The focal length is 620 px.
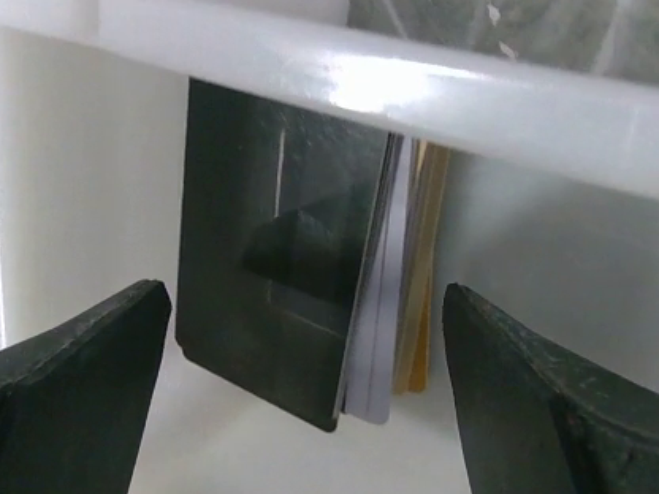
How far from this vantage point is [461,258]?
16.2 centimetres

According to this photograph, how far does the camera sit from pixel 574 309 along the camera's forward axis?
153 millimetres

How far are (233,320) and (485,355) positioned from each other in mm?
67

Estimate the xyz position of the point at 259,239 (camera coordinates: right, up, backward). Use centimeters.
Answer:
(-1.6, 0.2, -14.4)

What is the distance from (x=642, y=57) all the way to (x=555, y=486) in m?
0.093

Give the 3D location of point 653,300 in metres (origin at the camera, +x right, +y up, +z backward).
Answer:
(0.075, -0.012, -0.143)

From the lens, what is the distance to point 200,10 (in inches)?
3.26

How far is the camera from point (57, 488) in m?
0.096

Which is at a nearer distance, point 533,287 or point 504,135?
point 504,135

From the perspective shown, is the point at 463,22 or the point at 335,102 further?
the point at 463,22

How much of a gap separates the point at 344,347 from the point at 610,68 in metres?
0.085

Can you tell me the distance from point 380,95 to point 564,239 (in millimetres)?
91

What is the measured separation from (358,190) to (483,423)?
51mm

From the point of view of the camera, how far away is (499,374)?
107mm

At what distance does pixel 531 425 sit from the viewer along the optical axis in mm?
90

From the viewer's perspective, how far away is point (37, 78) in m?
0.121

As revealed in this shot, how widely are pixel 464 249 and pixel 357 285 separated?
4.0cm

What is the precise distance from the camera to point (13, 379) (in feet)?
0.288

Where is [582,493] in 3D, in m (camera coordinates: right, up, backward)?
(0.029, -0.029, -0.073)

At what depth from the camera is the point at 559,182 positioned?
5.70 inches

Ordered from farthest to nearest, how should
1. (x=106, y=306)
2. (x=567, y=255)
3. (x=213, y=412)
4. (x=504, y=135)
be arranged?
(x=213, y=412) > (x=567, y=255) > (x=106, y=306) > (x=504, y=135)

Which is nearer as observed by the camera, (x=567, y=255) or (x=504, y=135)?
(x=504, y=135)

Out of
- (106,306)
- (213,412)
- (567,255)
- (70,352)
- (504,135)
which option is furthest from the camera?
(213,412)
